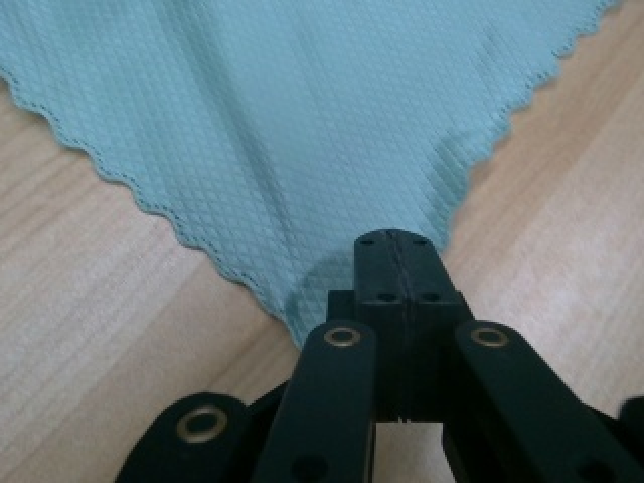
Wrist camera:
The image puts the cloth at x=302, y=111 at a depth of 12.8 centimetres.
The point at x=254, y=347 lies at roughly 10.8 centimetres from the camera.
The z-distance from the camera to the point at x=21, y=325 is 10.8 centimetres.
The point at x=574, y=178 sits 12.6 centimetres from the camera.
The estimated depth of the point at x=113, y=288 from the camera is 11.1 centimetres.
